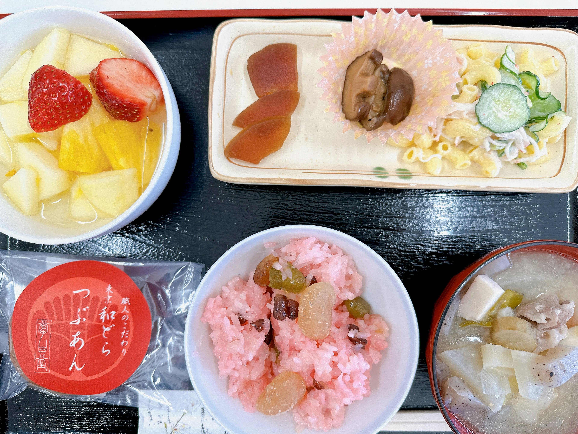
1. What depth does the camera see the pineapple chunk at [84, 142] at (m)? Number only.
0.201
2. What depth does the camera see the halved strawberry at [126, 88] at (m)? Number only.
0.193
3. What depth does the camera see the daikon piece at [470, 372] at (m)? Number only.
0.205
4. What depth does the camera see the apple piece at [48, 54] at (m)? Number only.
0.203
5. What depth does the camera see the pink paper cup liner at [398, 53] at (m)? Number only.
0.238
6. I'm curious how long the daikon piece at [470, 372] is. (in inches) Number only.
1.5
